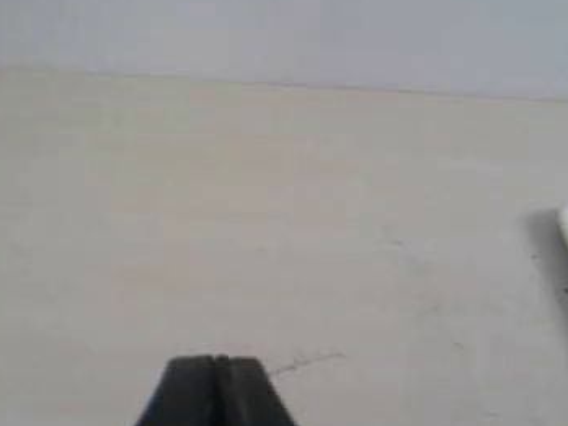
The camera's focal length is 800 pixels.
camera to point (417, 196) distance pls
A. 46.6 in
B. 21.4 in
B
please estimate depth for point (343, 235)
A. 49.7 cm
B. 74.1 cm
A
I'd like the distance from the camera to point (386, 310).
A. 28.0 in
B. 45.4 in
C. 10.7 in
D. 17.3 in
D
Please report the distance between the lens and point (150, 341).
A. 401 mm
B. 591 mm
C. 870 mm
A
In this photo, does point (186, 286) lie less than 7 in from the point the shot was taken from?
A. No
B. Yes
A
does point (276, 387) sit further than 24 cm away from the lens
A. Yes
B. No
A
